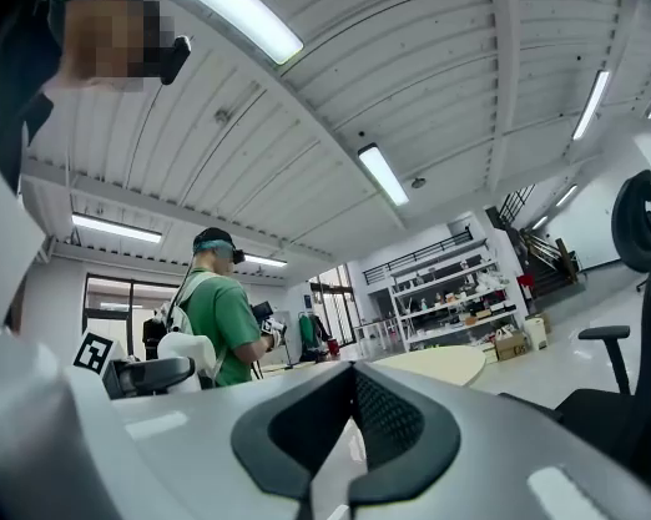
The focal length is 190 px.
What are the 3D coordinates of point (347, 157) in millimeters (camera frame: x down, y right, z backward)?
(-1038, 195, -1777)

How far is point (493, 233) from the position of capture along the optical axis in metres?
2.45

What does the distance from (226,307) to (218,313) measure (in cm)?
3.4

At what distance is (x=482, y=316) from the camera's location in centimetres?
214.5

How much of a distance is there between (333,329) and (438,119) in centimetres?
545.3

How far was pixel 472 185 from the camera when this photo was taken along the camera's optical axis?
2.65 metres

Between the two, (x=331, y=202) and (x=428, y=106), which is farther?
(x=331, y=202)

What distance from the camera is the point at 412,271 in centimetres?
339.8

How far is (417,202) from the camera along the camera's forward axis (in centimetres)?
299.8

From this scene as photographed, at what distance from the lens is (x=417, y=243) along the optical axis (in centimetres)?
551.8

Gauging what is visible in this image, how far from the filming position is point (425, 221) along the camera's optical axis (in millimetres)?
3343

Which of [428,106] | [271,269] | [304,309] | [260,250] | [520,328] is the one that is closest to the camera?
[428,106]

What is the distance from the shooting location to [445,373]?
26.41 inches

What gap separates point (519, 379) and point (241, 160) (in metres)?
3.59

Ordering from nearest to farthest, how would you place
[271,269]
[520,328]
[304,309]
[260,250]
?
[520,328] → [260,250] → [271,269] → [304,309]

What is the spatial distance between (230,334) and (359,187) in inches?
94.91

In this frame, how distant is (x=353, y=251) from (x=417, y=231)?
1.48 meters

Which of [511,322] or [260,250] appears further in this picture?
[260,250]

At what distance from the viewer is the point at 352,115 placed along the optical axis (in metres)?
1.52

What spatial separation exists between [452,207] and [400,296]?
78.52 inches

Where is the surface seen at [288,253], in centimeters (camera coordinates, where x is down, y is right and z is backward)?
(-13.4, -77.9, -400.6)

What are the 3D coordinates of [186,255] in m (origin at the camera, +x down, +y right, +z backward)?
(-0.113, -2.563, -3.169)

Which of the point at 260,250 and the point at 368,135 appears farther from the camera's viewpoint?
the point at 260,250
